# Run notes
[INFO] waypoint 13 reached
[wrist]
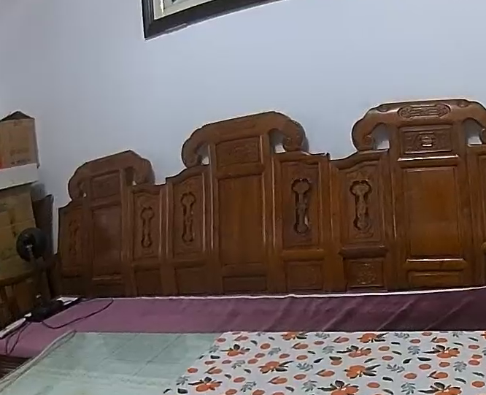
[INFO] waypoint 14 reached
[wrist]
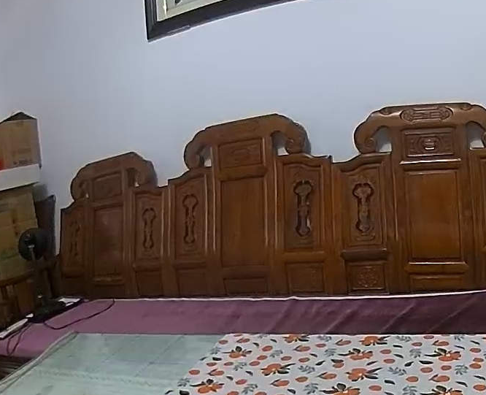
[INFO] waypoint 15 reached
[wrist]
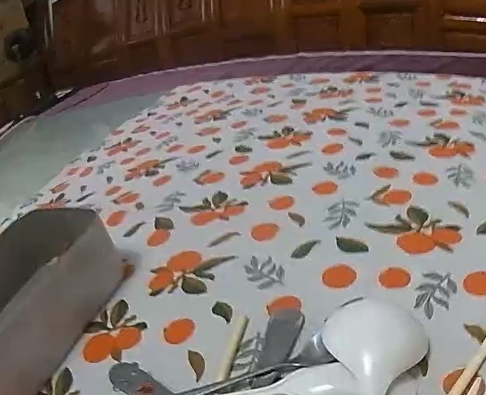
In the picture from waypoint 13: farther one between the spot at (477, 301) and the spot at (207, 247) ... The spot at (207, 247)
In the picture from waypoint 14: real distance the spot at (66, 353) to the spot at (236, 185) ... 95 cm
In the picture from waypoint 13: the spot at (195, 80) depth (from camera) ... 188 cm
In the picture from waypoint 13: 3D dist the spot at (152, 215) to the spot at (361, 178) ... 91 cm
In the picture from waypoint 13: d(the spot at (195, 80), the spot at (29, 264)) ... 115 cm
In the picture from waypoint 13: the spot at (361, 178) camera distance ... 156 cm
